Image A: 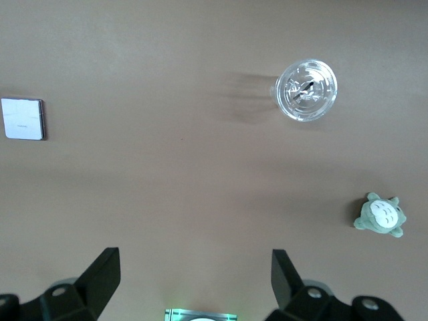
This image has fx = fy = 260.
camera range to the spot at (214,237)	64.0 centimetres
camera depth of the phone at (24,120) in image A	54.4 centimetres
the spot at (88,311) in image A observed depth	9.6 centimetres
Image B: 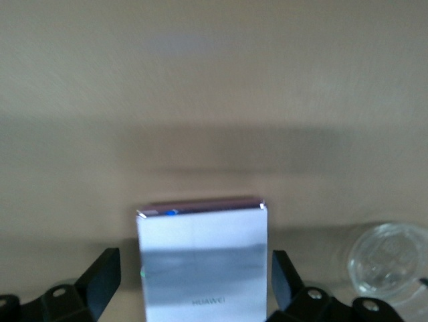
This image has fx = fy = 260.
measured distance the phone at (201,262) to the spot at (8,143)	13.0 centimetres
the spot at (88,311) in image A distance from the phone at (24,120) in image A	59.2 centimetres
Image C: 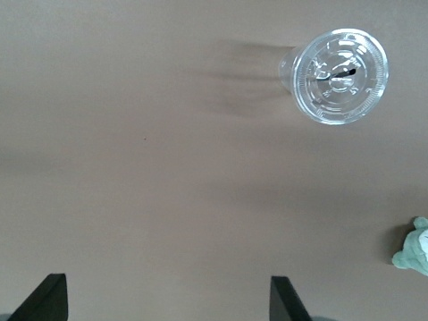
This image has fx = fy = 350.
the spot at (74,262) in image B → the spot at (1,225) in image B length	4.7 centimetres
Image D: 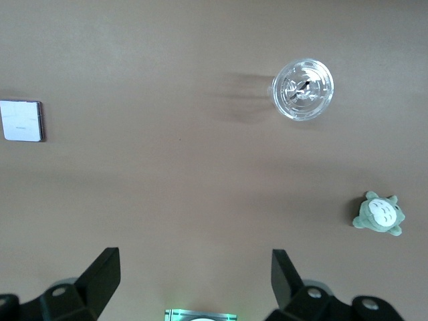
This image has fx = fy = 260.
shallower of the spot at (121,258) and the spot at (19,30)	the spot at (19,30)
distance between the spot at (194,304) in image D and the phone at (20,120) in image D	60.8 centimetres
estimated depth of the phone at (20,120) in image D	54.5 centimetres
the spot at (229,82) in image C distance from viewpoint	49.5 centimetres
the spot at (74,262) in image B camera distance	16.1 centimetres
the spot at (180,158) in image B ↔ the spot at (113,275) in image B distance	7.5 centimetres
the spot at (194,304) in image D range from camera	69.2 centimetres
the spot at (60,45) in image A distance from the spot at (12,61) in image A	10.8 centimetres
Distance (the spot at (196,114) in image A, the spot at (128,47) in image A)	19.3 centimetres
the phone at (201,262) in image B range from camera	15.6 centimetres
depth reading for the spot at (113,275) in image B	14.0 centimetres
